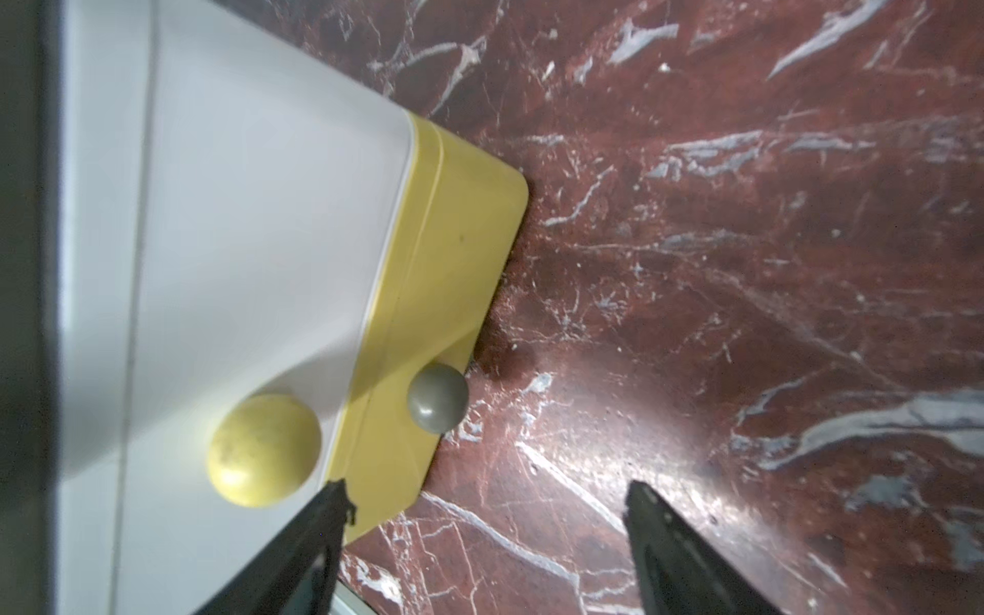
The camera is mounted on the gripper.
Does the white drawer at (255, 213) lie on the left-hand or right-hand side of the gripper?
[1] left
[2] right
1
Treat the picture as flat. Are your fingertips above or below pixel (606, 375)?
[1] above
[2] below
2
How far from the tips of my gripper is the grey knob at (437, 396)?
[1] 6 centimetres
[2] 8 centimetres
1
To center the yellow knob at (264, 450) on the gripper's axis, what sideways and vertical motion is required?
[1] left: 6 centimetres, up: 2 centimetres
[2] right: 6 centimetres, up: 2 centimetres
1
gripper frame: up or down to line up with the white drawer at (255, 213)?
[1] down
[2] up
2
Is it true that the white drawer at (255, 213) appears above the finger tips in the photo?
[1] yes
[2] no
1
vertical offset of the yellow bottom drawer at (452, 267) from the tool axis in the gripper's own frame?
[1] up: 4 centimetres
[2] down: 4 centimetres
1
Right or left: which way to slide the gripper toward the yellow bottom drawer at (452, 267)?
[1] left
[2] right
1
